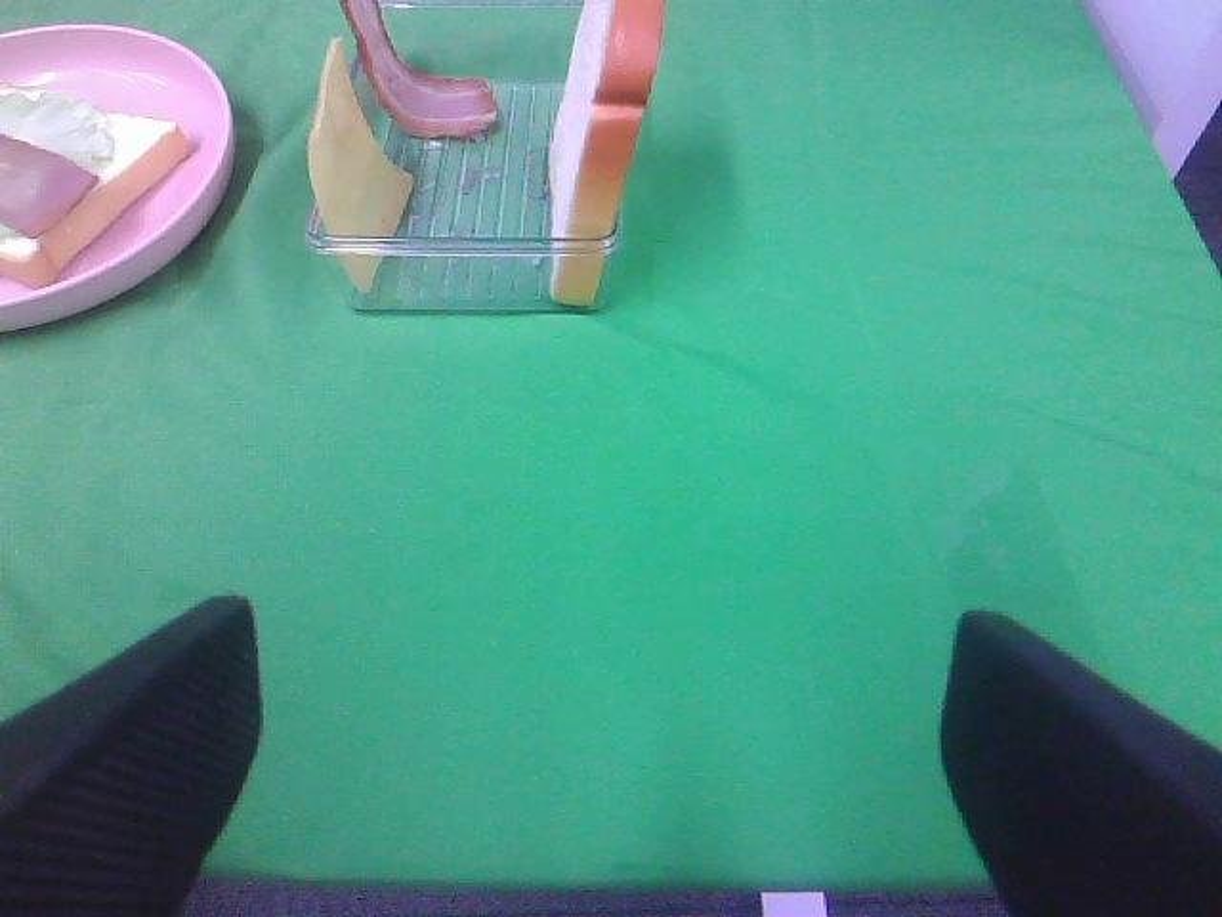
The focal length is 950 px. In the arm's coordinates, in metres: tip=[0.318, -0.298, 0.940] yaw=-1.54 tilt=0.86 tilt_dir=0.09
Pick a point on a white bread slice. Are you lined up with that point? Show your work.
White bread slice: pixel (617, 46)
Spot straight below the gripper: (635, 837)
Offset right in the image ~ -0.001 m
Offset up in the image ~ 0.252 m
Image right, in the arm's axes = (cos(yaw), sin(yaw)) = (cos(-1.54), sin(-1.54)) = (0.031, -1.000)
Image up, in the arm's axes = (-sin(yaw), cos(yaw)) = (1.000, 0.031)
Move = offset right * image right + offset up * image up = -0.001 * (0.031, -1.000) + 0.252 * (1.000, 0.031) = (0.252, 0.009) m
New position = tip + move = (0.318, -0.298) + (0.252, 0.009) = (0.570, -0.289) m
Length of the move = sqrt(0.252**2 + 0.009**2) = 0.252 m
Lined up (within 0.02 m)? 0.252 >= 0.02, so no
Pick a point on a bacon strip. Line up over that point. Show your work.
Bacon strip: pixel (430, 106)
Spot straight below the gripper: (635, 837)
Offset right in the image ~ -0.104 m
Offset up in the image ~ 0.360 m
Image right, in the arm's axes = (cos(yaw), sin(yaw)) = (cos(-1.54), sin(-1.54)) = (0.031, -1.000)
Image up, in the arm's axes = (-sin(yaw), cos(yaw)) = (1.000, 0.031)
Move = offset right * image right + offset up * image up = -0.104 * (0.031, -1.000) + 0.360 * (1.000, 0.031) = (0.357, 0.115) m
New position = tip + move = (0.318, -0.298) + (0.357, 0.115) = (0.675, -0.183) m
Length of the move = sqrt(0.357**2 + 0.115**2) = 0.375 m
Lined up to begin with (within 0.02 m)? 0.375 >= 0.02, so no
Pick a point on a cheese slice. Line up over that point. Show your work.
Cheese slice: pixel (363, 191)
Spot straight below the gripper: (635, 837)
Offset right in the image ~ -0.121 m
Offset up in the image ~ 0.273 m
Image right, in the arm's axes = (cos(yaw), sin(yaw)) = (cos(-1.54), sin(-1.54)) = (0.031, -1.000)
Image up, in the arm's axes = (-sin(yaw), cos(yaw)) = (1.000, 0.031)
Move = offset right * image right + offset up * image up = -0.121 * (0.031, -1.000) + 0.273 * (1.000, 0.031) = (0.269, 0.129) m
New position = tip + move = (0.318, -0.298) + (0.269, 0.129) = (0.587, -0.169) m
Length of the move = sqrt(0.269**2 + 0.129**2) = 0.298 m
Lined up to begin with (within 0.02 m)? 0.298 >= 0.02, so no
